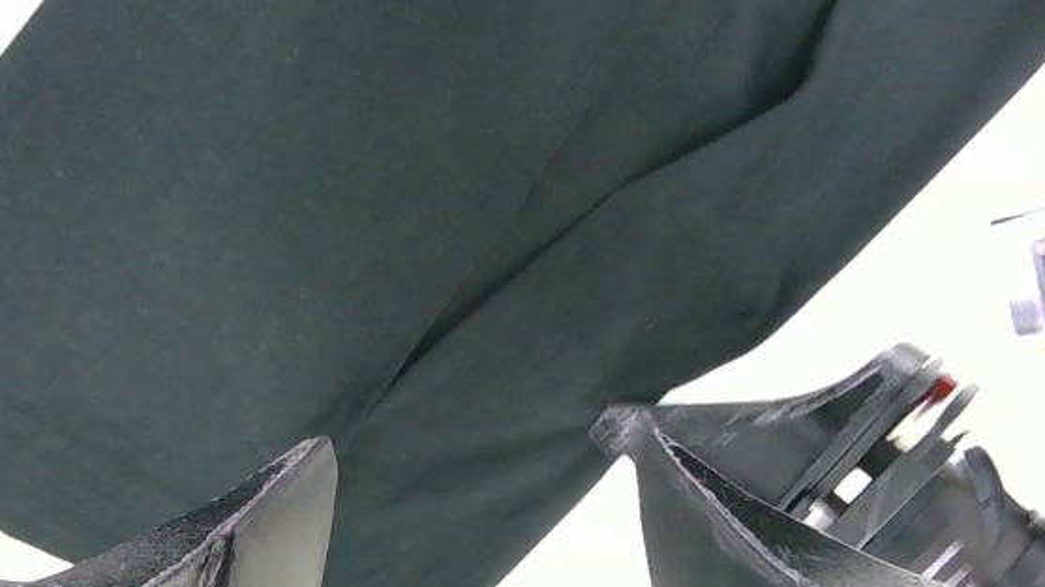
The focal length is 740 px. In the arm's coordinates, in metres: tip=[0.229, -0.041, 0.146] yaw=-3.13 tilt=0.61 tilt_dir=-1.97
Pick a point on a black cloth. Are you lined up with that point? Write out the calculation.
Black cloth: pixel (415, 186)
Spot straight below the gripper: (388, 299)
Error right in the picture ≈ 0.011 m
Error up in the picture ≈ 0.041 m
Picture right, in the arm's axes = (cos(yaw), sin(yaw)) = (cos(-3.13), sin(-3.13)) = (-1.000, -0.012)
Picture up, in the arm's axes = (-sin(yaw), cos(yaw)) = (0.012, -1.000)
Move = error right × picture right + error up × picture up = 0.011 × (-1.000, -0.012) + 0.041 × (0.012, -1.000) = (-0.011, -0.041) m
Goal = tip + move = (0.229, -0.041) + (-0.011, -0.041) = (0.218, -0.082) m
Length of the move = √((-0.011)² + (-0.041)²) = 0.042 m
Lined up (within 0.02 m)? 0.042 ≥ 0.02, so no
